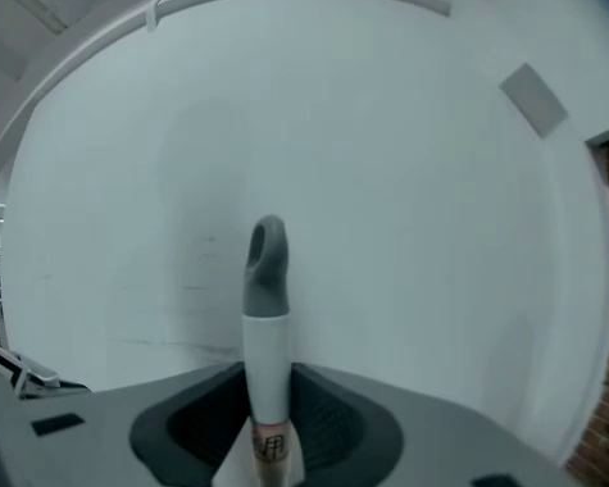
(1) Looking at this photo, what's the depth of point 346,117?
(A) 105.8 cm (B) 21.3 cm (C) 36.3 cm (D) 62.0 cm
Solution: C
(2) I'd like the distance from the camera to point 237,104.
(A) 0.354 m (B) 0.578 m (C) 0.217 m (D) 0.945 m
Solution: A
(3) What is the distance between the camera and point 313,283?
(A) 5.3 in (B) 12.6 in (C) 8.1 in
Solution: B
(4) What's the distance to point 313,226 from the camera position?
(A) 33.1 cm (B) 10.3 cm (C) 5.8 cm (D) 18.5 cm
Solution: A
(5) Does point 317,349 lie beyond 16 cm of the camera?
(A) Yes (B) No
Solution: A
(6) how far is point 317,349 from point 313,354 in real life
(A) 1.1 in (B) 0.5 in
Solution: B
